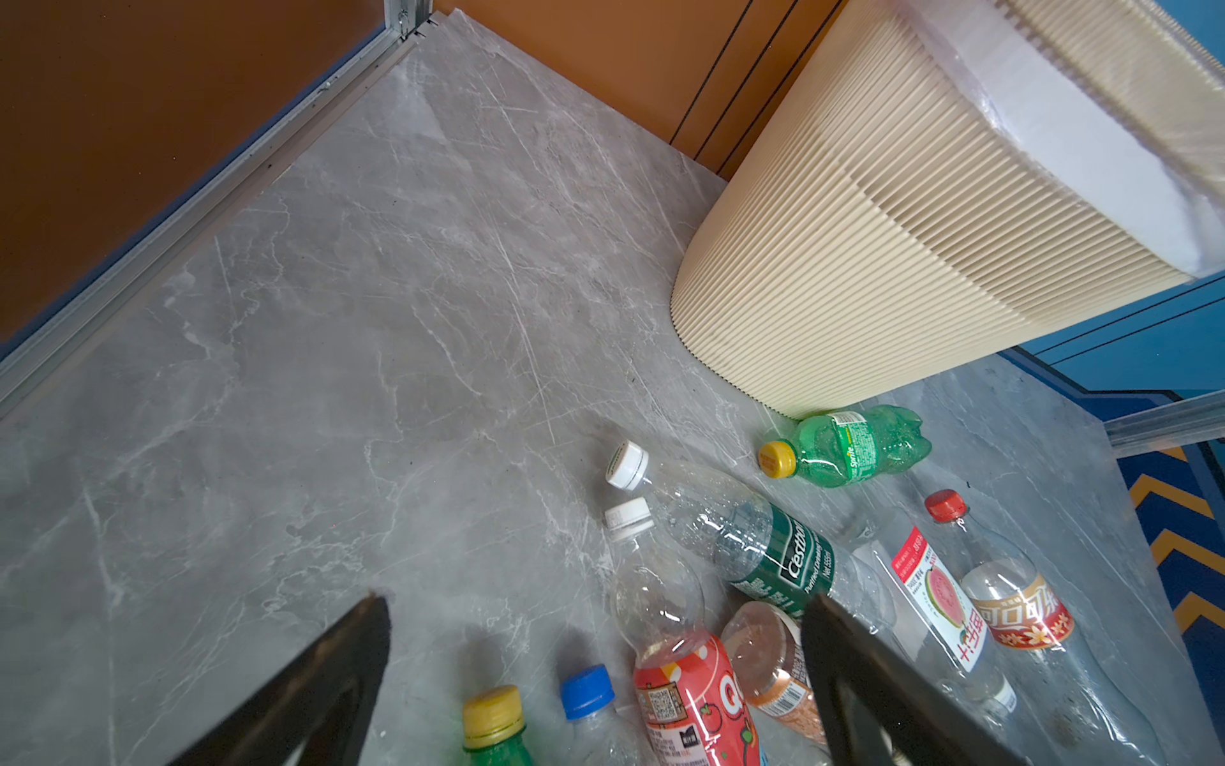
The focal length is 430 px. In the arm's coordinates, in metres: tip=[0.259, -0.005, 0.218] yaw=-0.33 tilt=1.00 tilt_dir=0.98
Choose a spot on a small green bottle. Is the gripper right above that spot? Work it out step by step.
Small green bottle: at (495, 724)
Going straight down, the gripper lands at: (466, 621)
Error right in the image ≈ 0.013 m
Error up in the image ≈ -0.042 m
Image right, in the arm's axes = (cos(yaw), sin(yaw)) = (cos(-0.33), sin(-0.33)) = (0.946, -0.324)
Image up, in the arm's axes = (-sin(yaw), cos(yaw)) = (0.324, 0.946)
Move = error right × image right + error up × image up = 0.013 × (0.946, -0.324) + (-0.042) × (0.324, 0.946) = (-0.001, -0.044) m
Target = tip + move = (0.259, -0.005) + (-0.001, -0.044) = (0.258, -0.049) m
Length of the move = √((-0.001)² + (-0.044)²) = 0.044 m
Lined up (within 0.02 m)? 0.044 ≥ 0.02, so no
